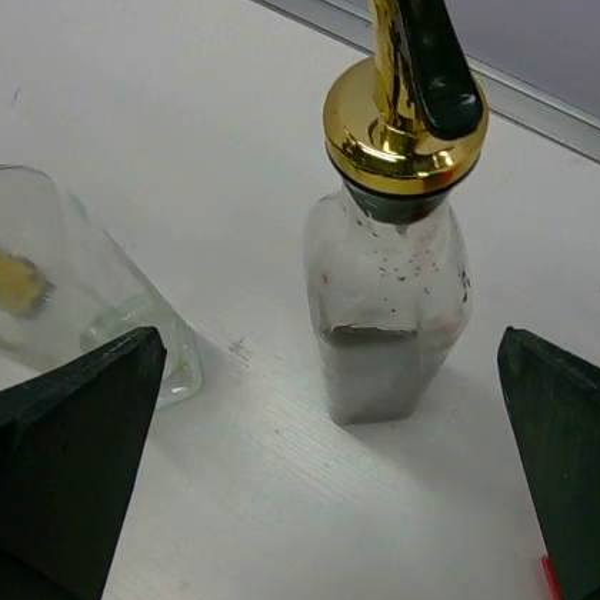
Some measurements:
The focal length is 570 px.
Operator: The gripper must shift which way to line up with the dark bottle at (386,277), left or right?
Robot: Should be right.
